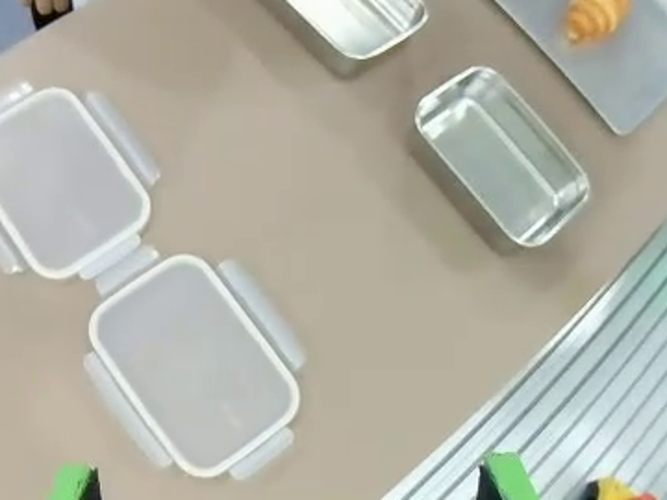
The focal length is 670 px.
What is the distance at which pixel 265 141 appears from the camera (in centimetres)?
67.2

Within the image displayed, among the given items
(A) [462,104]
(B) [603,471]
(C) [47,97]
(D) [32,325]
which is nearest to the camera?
(D) [32,325]

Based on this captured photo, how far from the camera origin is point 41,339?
56.5 centimetres

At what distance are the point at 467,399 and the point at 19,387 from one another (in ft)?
1.385

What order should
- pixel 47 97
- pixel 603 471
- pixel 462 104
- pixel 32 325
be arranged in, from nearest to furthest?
pixel 32 325
pixel 47 97
pixel 462 104
pixel 603 471

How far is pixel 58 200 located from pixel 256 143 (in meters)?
0.204

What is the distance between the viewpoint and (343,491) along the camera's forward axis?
582mm

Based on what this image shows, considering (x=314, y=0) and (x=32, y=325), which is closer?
(x=32, y=325)

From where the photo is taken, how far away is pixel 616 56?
0.826 metres

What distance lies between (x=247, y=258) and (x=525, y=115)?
13.10 inches

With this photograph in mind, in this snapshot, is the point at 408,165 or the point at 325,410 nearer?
the point at 325,410

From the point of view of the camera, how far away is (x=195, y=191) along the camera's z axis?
0.639m

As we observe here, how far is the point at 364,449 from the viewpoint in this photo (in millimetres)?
598

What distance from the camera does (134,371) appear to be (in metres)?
0.575

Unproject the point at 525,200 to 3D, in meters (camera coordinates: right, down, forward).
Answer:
(0.208, -0.054, 0.708)

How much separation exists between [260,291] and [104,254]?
15.0 cm

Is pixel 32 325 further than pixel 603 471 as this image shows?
No

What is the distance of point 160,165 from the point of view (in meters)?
0.640

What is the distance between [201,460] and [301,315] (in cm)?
16.2

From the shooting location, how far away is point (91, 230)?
60.0 cm

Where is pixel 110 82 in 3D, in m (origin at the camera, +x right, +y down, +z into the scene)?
(-0.229, -0.176, 0.656)

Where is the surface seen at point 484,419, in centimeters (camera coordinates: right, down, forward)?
(18.2, 20.0, 77.3)

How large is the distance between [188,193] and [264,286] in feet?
0.383
